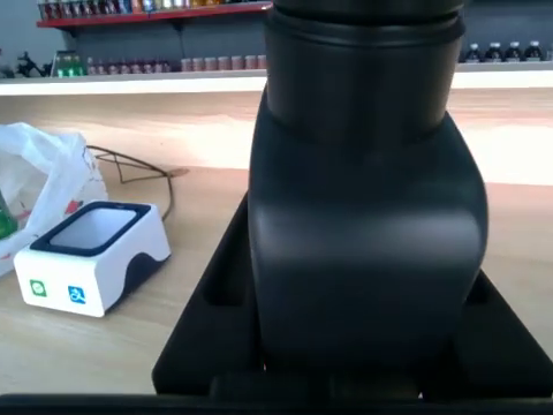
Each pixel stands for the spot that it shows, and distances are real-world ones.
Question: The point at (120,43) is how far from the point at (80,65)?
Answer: approximately 0.9 ft

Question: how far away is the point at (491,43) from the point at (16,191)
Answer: approximately 6.7 ft

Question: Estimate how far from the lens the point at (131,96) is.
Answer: approximately 2.5 ft

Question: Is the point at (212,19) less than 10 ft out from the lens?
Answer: yes

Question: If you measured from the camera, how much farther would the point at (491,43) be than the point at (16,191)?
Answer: approximately 4.0 ft

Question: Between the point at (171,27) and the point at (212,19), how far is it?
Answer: approximately 0.9 ft

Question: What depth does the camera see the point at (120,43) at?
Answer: approximately 7.8 ft

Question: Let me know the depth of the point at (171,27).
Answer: approximately 7.4 ft

